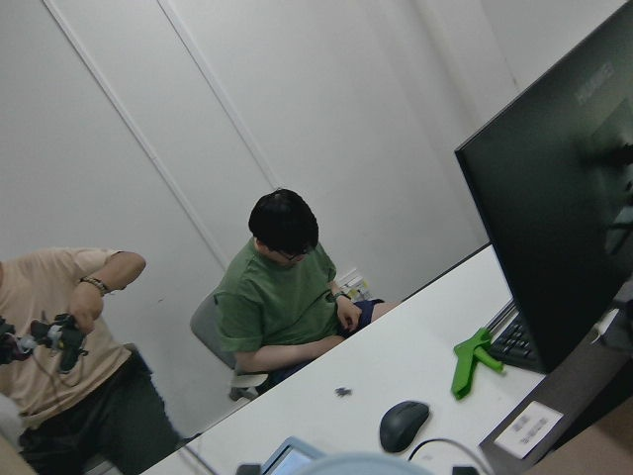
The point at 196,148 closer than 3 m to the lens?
yes
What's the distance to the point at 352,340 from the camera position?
approximately 1.17 m
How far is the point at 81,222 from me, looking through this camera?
approximately 2.14 m
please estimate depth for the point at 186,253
approximately 2.27 m
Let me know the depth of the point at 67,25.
approximately 1.98 m
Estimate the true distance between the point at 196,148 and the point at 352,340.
approximately 1.40 m
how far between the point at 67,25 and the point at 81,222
approximately 0.87 m
